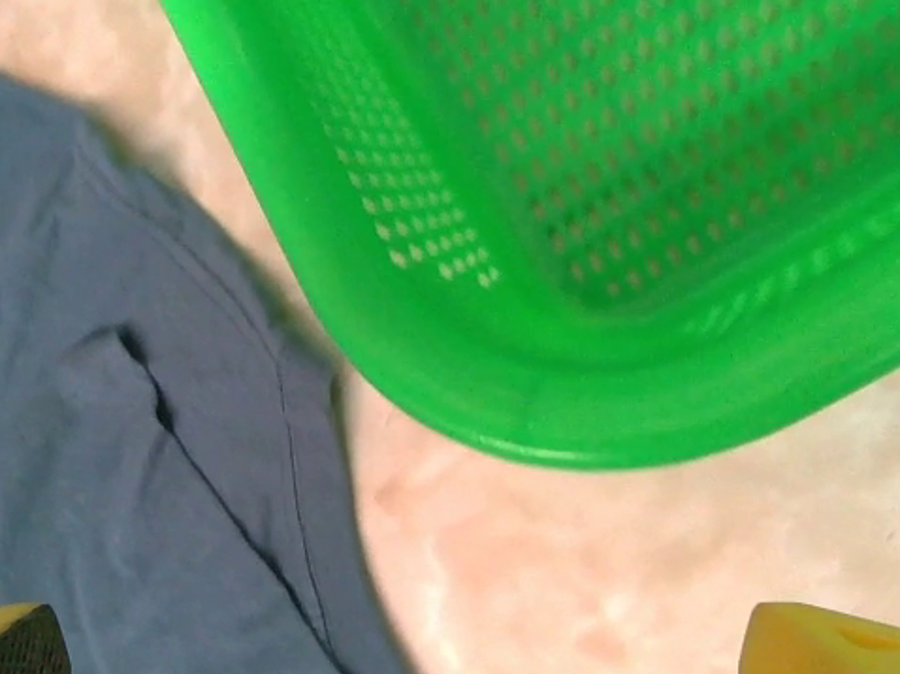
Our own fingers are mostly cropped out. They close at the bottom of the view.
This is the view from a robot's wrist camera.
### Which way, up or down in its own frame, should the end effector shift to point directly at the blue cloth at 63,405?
down

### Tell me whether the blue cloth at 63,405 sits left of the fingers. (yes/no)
yes

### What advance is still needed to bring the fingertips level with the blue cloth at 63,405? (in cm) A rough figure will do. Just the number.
19

